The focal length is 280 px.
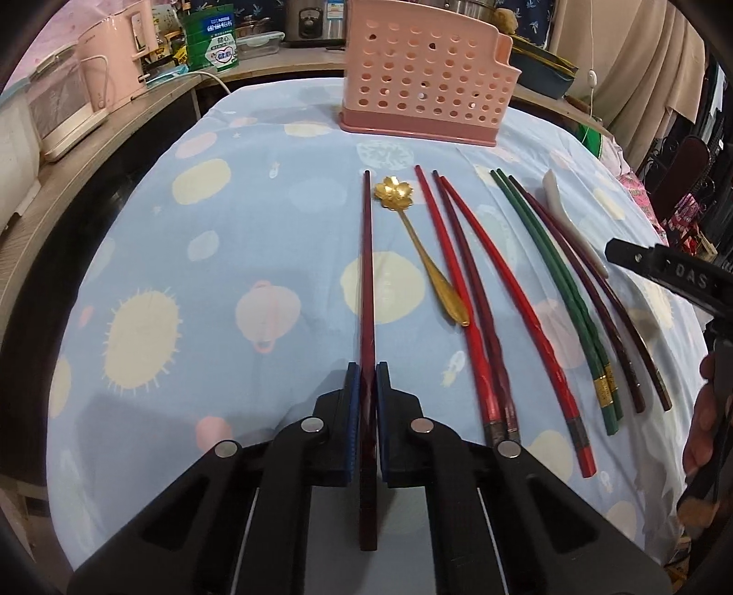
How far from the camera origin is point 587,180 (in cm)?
26.0

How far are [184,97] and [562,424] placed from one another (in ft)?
2.33

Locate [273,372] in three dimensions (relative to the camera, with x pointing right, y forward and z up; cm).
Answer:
(-4.3, 12.1, -3.5)

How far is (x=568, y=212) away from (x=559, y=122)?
0.68 meters

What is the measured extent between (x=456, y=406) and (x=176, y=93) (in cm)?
55.2

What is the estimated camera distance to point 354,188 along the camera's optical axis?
0.19 metres

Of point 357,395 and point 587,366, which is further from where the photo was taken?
point 587,366

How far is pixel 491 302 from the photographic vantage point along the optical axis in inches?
5.99

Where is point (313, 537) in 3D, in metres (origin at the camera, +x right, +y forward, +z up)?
(-0.022, 0.084, -0.100)

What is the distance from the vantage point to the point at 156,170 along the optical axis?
204 mm

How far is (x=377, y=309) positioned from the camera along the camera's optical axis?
0.471ft

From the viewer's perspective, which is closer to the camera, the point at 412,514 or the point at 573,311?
the point at 412,514

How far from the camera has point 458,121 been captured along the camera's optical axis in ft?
0.80

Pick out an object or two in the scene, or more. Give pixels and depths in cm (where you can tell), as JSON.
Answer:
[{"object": "wooden counter", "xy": [128, 114]}, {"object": "gold flower spoon", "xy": [419, 249], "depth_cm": 16.8}, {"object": "pink perforated utensil holder", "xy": [423, 77], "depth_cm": 20.1}, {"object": "dark red chopstick", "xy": [366, 256], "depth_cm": 16.0}]

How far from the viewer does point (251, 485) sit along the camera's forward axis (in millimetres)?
61

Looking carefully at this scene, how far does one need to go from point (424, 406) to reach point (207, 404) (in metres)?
0.10

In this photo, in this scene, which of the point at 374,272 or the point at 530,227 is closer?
the point at 374,272

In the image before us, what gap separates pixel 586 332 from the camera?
14.2cm
